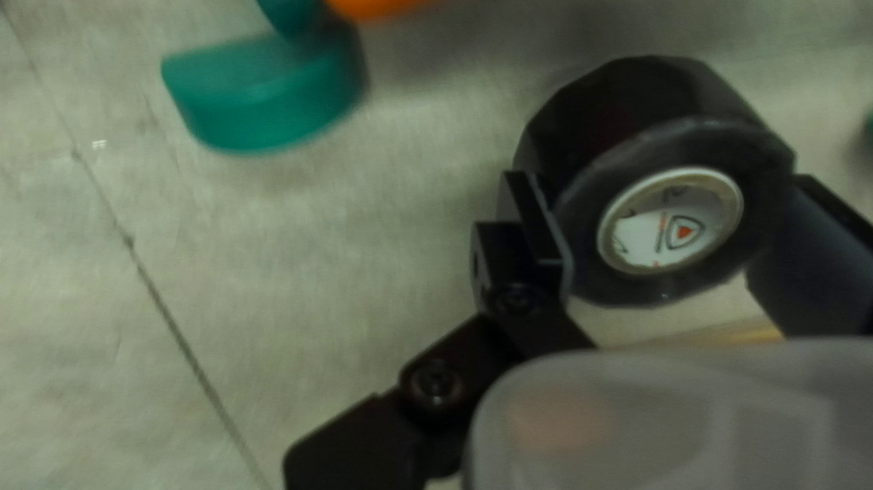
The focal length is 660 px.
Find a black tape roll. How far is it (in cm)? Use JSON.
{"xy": [598, 124], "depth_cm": 13.6}
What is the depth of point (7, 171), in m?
0.197
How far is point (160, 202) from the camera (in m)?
0.211
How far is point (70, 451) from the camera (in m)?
0.310
